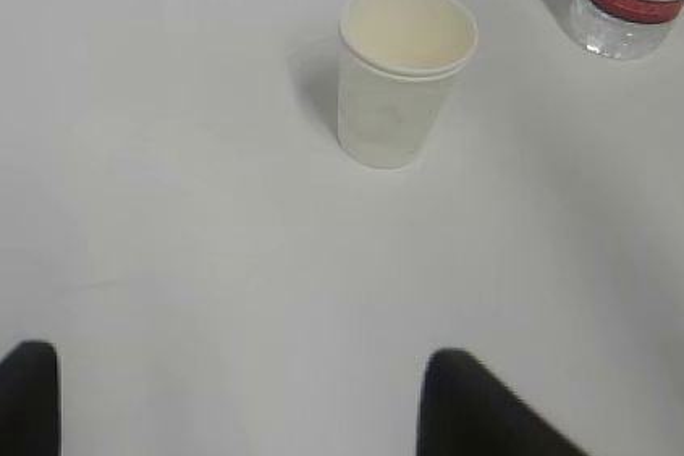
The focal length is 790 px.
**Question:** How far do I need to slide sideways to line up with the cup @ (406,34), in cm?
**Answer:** right: 9.2cm

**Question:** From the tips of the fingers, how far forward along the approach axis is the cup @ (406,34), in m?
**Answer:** approx. 0.338m

